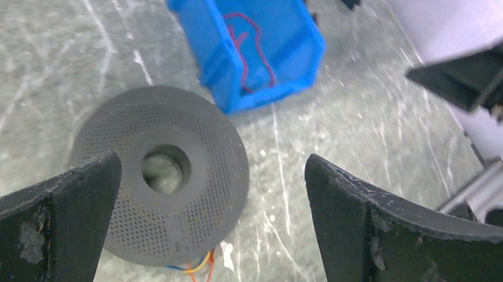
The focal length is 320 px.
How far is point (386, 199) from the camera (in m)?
0.089
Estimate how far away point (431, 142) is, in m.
0.626
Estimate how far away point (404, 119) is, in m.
0.619
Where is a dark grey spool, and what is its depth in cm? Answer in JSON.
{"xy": [209, 201], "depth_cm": 35.2}
